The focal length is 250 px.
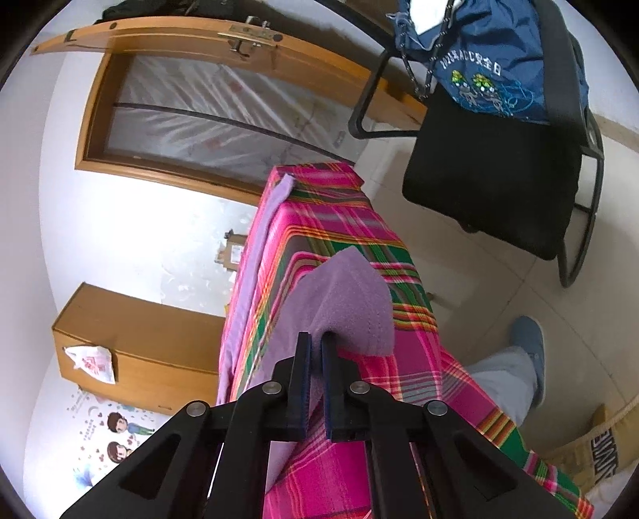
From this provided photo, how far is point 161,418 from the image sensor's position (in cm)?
154.4

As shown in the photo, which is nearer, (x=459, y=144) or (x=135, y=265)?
(x=459, y=144)

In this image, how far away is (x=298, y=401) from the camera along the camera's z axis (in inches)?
3.09

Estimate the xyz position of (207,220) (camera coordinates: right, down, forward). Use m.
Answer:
(-0.710, -0.339, 1.435)

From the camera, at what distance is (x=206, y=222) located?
1.44m

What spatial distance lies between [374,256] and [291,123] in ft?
5.15

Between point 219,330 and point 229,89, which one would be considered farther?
point 219,330

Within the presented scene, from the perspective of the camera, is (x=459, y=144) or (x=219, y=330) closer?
(x=459, y=144)

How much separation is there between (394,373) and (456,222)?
922 mm

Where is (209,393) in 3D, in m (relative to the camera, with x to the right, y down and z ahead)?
(-0.748, 0.814, 1.422)

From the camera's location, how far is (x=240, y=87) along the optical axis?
122.8 centimetres

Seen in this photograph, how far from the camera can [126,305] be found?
1.46m

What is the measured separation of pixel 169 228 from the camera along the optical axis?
138.9cm

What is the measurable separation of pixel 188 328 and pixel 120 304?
0.62 metres

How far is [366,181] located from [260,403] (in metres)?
1.66

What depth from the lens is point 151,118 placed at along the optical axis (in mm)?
1156

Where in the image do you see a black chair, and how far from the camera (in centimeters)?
[491, 168], 33.5 centimeters

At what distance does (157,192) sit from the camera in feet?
4.06

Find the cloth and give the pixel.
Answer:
[348, 296]

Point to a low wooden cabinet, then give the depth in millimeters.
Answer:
(132,339), 1265 millimeters
